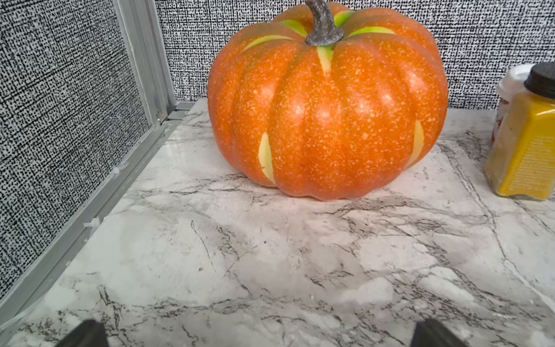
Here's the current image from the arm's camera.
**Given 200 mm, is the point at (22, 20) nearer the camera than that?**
No

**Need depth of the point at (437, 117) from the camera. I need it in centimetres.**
About 25.5 cm

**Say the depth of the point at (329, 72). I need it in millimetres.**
About 237 mm

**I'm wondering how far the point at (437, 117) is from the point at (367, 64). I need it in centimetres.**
About 6.9 cm

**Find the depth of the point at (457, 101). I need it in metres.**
About 0.455 m

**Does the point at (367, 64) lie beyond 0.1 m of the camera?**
Yes

